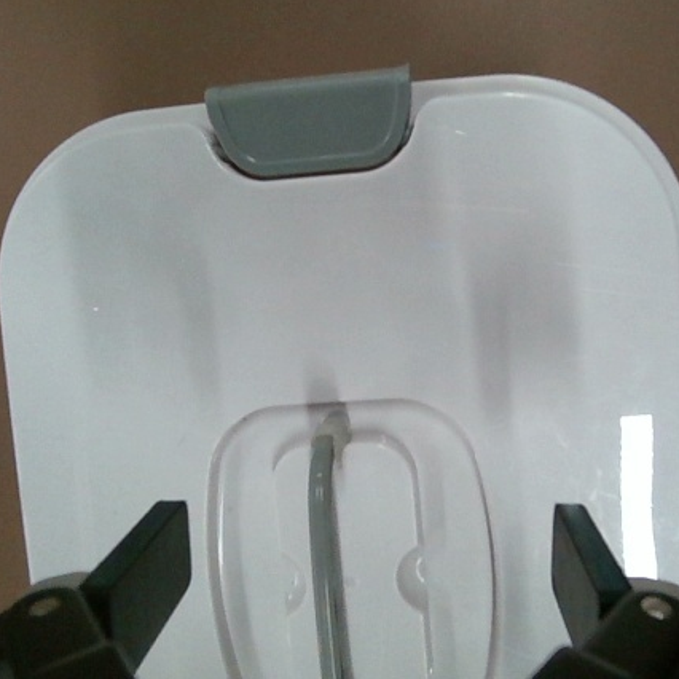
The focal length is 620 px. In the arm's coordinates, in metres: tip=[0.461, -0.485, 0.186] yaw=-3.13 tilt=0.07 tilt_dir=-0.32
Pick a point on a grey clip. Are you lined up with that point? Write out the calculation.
Grey clip: pixel (325, 125)
Going straight down, the gripper lands at: (386, 483)
Offset right in the image ≈ -0.017 m
Offset up in the image ≈ 0.116 m
Image right, in the arm's axes = (cos(yaw), sin(yaw)) = (cos(-3.13), sin(-3.13)) = (-1.000, -0.012)
Image up, in the arm's axes = (-sin(yaw), cos(yaw)) = (0.012, -1.000)
Move = offset right * image right + offset up * image up = -0.017 * (-1.000, -0.012) + 0.116 * (0.012, -1.000) = (0.018, -0.116) m
New position = tip + move = (0.461, -0.485) + (0.018, -0.116) = (0.479, -0.601) m
Distance to move = sqrt(0.018^2 + (-0.116)^2) = 0.117 m
Lined up (within 0.02 m)? 0.117 >= 0.02, so no
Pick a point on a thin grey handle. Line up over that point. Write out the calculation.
Thin grey handle: pixel (332, 435)
Going straight down, the gripper lands at: (386, 483)
Offset right in the image ≈ -0.018 m
Offset up in the image ≈ 0.017 m
Image right, in the arm's axes = (cos(yaw), sin(yaw)) = (cos(-3.13), sin(-3.13)) = (-1.000, -0.012)
Image up, in the arm's axes = (-sin(yaw), cos(yaw)) = (0.012, -1.000)
Move = offset right * image right + offset up * image up = -0.018 * (-1.000, -0.012) + 0.017 * (0.012, -1.000) = (0.018, -0.017) m
New position = tip + move = (0.461, -0.485) + (0.018, -0.017) = (0.479, -0.502) m
Distance to move = sqrt(0.018^2 + (-0.017)^2) = 0.025 m
Already lined up (within 0.02 m)? 0.025 >= 0.02, so no
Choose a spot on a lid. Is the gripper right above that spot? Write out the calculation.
Lid: pixel (477, 297)
Going straight down, the gripper lands at: (386, 483)
Offset right in the image ≈ 0.030 m
Offset up in the image ≈ 0.062 m
Image right, in the arm's axes = (cos(yaw), sin(yaw)) = (cos(-3.13), sin(-3.13)) = (-1.000, -0.012)
Image up, in the arm's axes = (-sin(yaw), cos(yaw)) = (0.012, -1.000)
Move = offset right * image right + offset up * image up = 0.030 * (-1.000, -0.012) + 0.062 * (0.012, -1.000) = (-0.029, -0.062) m
New position = tip + move = (0.461, -0.485) + (-0.029, -0.062) = (0.432, -0.547) m
Distance to move = sqrt((-0.029)^2 + (-0.062)^2) = 0.068 m
Lined up (within 0.02 m)? 0.068 >= 0.02, so no
